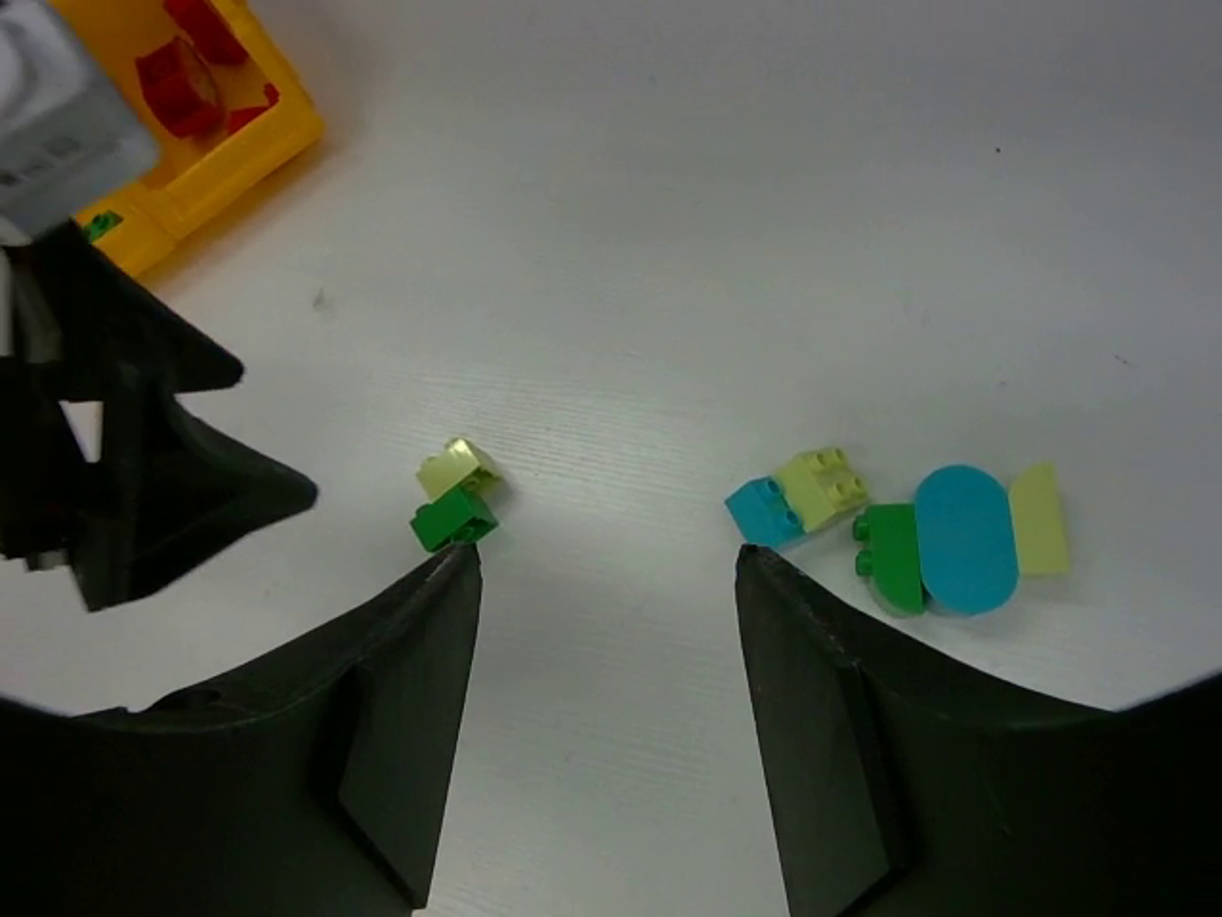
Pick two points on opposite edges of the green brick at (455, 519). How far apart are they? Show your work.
Real size ≈ 3.6 cm
Edge pixels: (421, 540), (484, 503)
Size in the image = √((484 - 421)² + (540 - 503)²) = 73 px
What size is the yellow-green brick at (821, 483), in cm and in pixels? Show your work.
Real size ≈ 3.2 cm
Edge pixels: (804, 453), (839, 516)
Size in the image = √((839 - 804)² + (516 - 453)²) = 72 px
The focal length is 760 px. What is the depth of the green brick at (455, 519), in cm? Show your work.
Depth = focal length · real size / size in the image = 760 · 3.6 / 73 = 37.5 cm
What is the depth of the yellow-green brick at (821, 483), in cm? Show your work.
Depth = focal length · real size / size in the image = 760 · 3.2 / 72 = 33.8 cm
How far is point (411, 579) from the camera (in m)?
0.124
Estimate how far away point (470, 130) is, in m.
0.472
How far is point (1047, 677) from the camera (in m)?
0.320
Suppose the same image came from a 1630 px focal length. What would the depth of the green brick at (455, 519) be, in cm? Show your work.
Depth = focal length · real size / size in the image = 1630 · 3.6 / 73 = 80.4 cm
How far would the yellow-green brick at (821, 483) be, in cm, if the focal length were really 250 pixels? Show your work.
Depth = focal length · real size / size in the image = 250 · 3.2 / 72 = 11.1 cm
